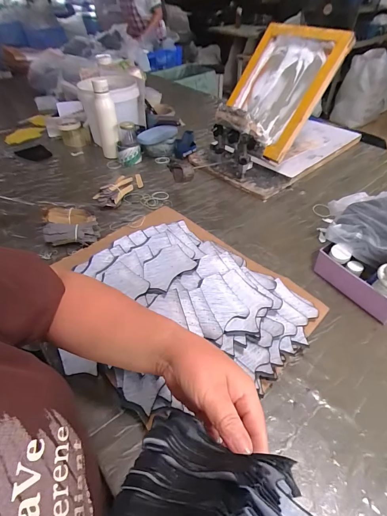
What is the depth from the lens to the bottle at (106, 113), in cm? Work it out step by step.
Edge pixels: (99, 77), (113, 159)
True span across the line of sight ≈ 27.4 cm
Span in the image = √((113 − 99)² + (159 − 77)²) = 83 px
Focal length ≈ 290 px
Depth = focal length × true span / span in the image = 290 × 27.4 / 83 = 95.7 cm
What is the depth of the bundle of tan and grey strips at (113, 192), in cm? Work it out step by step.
Edge pixels: (100, 206), (130, 176)
True span across the line of sight ≈ 12.0 cm
Span in the image = √((130 − 100)² + (206 − 176)²) = 42 px
Depth = focal length × true span / span in the image = 290 × 12.0 / 42 = 82.9 cm
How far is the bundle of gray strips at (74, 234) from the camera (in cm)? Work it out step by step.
Edge pixels: (42, 234), (100, 233)
True span across the line of sight ≈ 13.6 cm
Span in the image = √((100 − 42)² + (234 − 233)²) = 58 px
Depth = focal length × true span / span in the image = 290 × 13.6 / 58 = 68.0 cm
